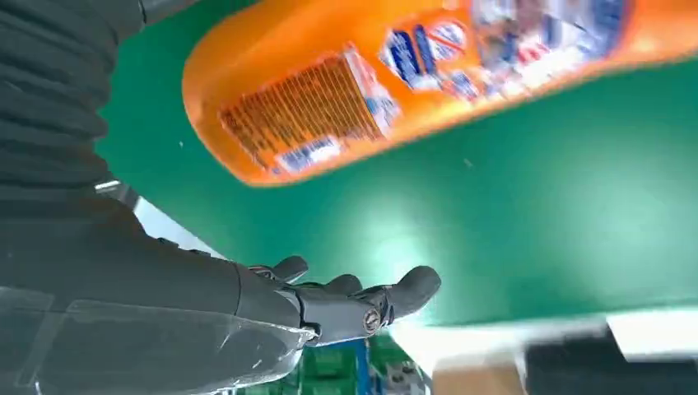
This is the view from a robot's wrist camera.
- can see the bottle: Yes
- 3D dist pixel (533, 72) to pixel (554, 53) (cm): 0.9
